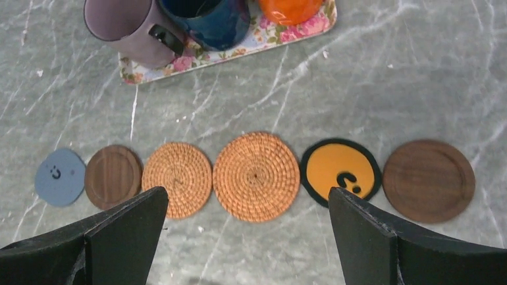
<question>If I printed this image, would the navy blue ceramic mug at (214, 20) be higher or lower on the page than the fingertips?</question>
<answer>higher</answer>
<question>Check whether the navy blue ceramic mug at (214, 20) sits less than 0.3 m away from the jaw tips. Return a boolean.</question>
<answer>true</answer>
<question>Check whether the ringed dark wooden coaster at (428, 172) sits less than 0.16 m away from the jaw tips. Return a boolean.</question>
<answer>false</answer>
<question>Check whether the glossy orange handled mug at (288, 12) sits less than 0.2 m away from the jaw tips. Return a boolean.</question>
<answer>false</answer>
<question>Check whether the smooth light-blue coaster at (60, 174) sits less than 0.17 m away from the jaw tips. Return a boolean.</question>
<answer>false</answer>
